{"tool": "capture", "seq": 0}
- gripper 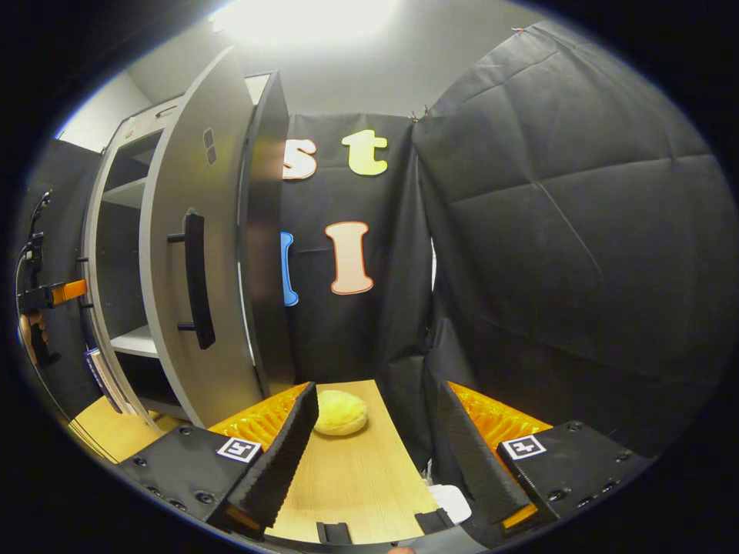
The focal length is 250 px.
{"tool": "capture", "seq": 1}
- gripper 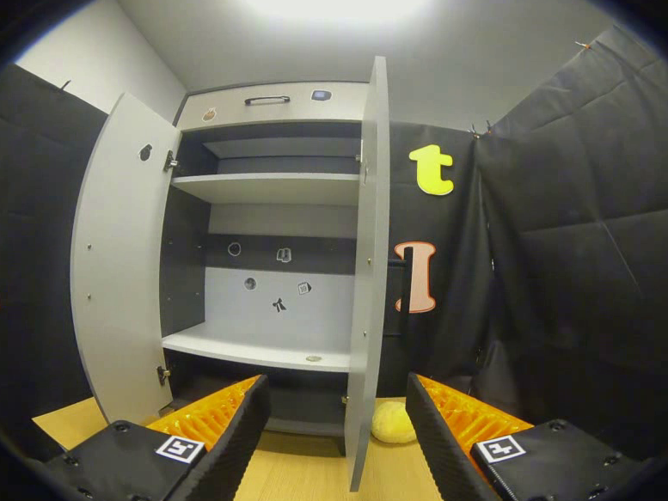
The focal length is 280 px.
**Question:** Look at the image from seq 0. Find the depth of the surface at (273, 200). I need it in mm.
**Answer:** 541 millimeters

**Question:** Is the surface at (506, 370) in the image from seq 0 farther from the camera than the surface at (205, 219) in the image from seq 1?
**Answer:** no

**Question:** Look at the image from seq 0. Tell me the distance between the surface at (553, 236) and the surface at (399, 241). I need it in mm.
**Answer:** 653 millimeters

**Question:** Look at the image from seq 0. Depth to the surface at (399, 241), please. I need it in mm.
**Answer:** 971 millimeters

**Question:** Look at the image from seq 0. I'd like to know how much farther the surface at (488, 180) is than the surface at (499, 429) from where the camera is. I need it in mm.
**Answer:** 446 millimeters

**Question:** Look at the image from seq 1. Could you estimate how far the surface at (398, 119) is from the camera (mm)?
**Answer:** 1126 millimeters

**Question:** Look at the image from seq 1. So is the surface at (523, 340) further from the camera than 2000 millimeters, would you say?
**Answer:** no

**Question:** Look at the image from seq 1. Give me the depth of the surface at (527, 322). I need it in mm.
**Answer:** 708 millimeters

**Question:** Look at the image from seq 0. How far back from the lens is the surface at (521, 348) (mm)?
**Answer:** 490 millimeters

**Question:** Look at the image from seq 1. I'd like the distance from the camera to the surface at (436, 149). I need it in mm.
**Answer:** 1093 millimeters

